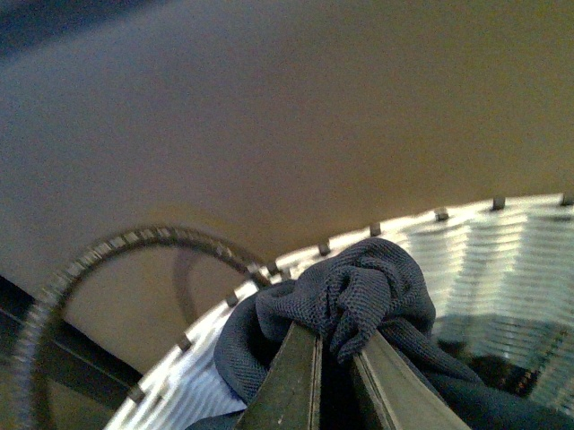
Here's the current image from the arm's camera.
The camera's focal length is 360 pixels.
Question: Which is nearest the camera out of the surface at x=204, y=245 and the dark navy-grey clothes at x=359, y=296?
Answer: That's the dark navy-grey clothes at x=359, y=296.

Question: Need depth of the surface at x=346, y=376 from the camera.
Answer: It's roughly 7.9 cm from the lens.

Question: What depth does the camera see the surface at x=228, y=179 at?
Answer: About 20.7 cm from the camera.

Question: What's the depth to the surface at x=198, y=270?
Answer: Depth: 25.7 cm.

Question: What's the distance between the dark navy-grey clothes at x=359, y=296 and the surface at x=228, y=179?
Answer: Best guess: 13.9 cm.

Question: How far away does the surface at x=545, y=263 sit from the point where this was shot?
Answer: Estimated at 23.5 cm.

